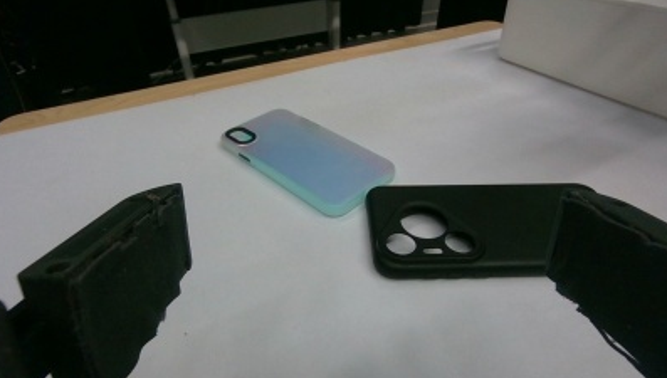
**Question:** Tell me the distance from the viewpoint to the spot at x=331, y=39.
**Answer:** 1.889 m

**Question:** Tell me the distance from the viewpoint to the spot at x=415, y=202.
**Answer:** 0.248 m

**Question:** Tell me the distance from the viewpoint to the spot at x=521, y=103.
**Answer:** 0.386 m

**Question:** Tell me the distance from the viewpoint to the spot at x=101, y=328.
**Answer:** 0.060 m

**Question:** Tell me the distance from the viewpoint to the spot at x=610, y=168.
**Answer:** 0.295 m

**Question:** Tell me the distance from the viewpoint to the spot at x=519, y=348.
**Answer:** 0.178 m

